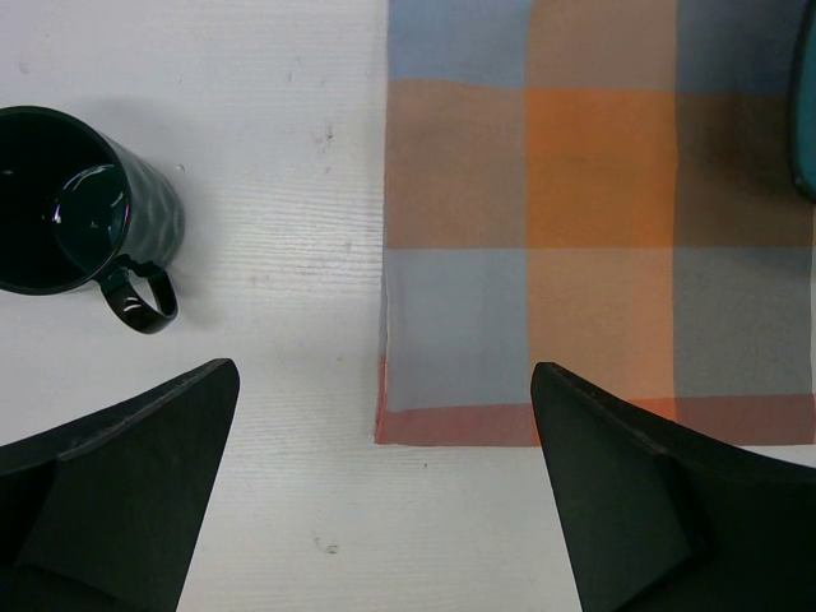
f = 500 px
How far apart sideways are the gripper tips and the dark mug, and in what direction?
=> Left: 7.5 in.
How far ahead along the tool axis is the cloth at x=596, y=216 from the TCP?
=> 7.1 in.
Where's the cloth relative to the claw, left or right?
=> Right.
